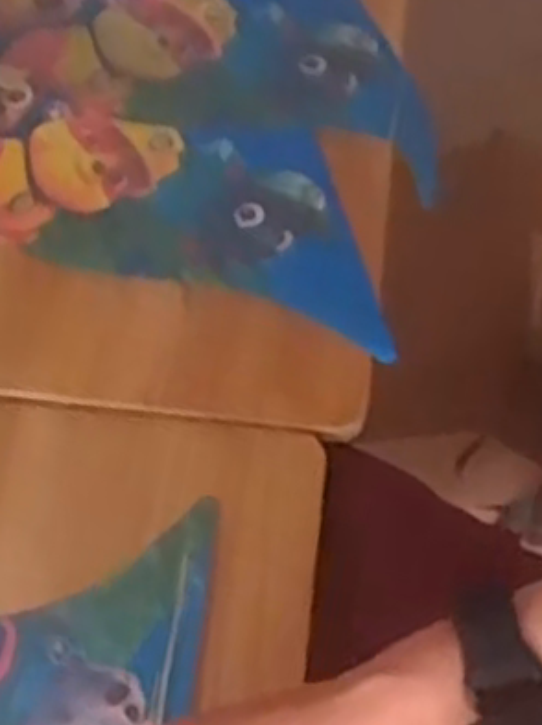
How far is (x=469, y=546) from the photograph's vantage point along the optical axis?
0.679m

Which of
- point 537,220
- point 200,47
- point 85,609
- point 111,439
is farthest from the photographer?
point 537,220

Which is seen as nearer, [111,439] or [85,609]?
[85,609]

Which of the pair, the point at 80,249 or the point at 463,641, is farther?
the point at 80,249

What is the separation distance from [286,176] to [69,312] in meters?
0.170

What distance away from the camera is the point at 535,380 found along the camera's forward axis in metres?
1.240

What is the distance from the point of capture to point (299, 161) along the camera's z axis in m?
0.806

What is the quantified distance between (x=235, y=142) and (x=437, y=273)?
37.0cm

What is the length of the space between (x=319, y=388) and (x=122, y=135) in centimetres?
24.3

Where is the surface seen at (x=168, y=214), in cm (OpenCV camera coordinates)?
(-6.5, -9.3, 77.6)

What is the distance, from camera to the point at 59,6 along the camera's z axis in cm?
90.6

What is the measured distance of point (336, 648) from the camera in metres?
0.688

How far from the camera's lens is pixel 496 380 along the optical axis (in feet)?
4.058

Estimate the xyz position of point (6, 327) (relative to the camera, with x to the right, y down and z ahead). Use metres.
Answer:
(-0.161, -0.022, 0.733)

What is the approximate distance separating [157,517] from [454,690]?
0.828ft

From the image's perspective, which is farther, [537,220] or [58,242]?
[537,220]

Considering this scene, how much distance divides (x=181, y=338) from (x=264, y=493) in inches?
4.44

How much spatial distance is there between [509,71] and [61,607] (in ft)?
3.044

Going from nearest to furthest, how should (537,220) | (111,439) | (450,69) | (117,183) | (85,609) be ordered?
(85,609) → (111,439) → (117,183) → (537,220) → (450,69)

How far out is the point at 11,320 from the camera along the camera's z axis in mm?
734

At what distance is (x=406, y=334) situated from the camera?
3.907ft

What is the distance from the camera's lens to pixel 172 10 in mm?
912

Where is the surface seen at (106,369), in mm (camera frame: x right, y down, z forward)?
(-97, 4, 713)
